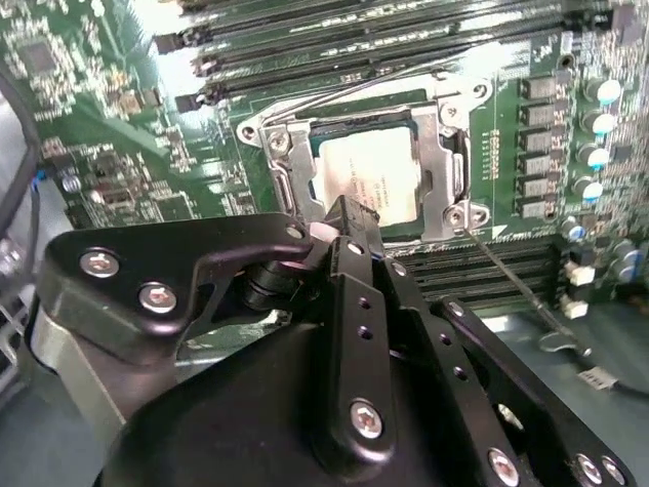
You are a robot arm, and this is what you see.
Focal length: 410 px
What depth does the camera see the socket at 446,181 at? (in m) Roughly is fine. 0.17 m.
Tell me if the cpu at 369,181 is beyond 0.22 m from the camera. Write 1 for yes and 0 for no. 0
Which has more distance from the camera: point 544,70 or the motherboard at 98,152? The motherboard at 98,152.
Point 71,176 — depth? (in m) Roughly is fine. 0.18 m.
